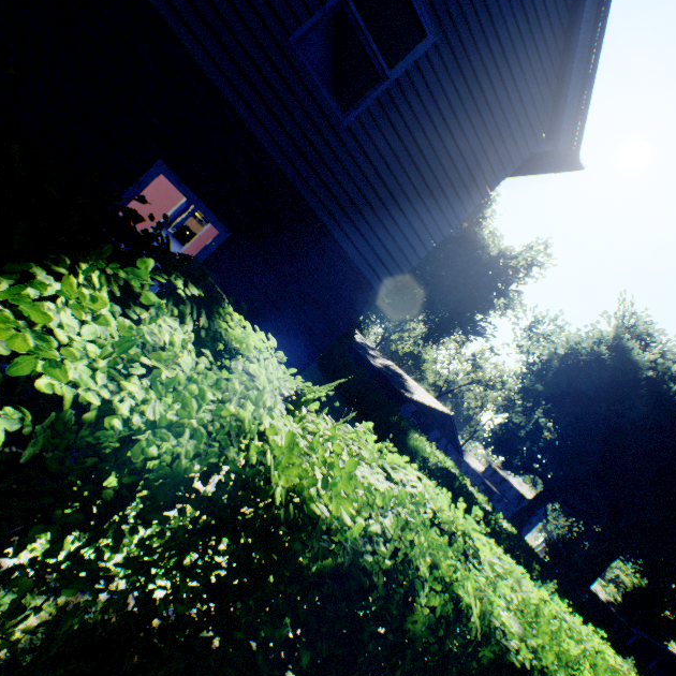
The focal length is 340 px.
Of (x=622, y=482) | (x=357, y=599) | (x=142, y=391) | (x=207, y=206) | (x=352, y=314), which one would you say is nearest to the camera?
(x=142, y=391)

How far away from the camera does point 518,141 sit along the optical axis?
16.6 ft

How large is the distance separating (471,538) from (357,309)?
124 inches

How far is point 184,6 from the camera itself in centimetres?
338

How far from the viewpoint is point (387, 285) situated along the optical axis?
5.18 m

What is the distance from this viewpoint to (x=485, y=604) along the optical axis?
239 cm

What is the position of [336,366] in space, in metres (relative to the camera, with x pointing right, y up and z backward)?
(-0.13, -2.28, -27.66)

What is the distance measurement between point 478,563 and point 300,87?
5.29m

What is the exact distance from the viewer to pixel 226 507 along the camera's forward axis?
139 centimetres

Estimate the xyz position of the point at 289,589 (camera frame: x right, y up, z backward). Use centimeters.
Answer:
(-27, -138, -190)

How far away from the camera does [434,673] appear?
8.06ft

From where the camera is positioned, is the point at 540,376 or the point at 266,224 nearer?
the point at 266,224

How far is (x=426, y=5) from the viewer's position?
407 cm

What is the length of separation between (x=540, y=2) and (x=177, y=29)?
4.60 m

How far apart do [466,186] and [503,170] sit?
69cm

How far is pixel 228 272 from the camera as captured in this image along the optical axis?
4.36 m

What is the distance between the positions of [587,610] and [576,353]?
25887 mm

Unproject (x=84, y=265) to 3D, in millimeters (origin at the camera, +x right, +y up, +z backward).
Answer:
(-901, 257, -1220)

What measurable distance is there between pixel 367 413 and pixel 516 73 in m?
19.6

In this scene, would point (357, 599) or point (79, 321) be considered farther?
point (357, 599)

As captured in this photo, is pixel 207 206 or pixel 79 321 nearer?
pixel 79 321

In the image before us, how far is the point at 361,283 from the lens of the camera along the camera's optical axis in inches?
198

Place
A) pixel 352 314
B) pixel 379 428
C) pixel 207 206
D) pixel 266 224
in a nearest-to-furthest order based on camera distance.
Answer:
pixel 207 206 < pixel 266 224 < pixel 352 314 < pixel 379 428
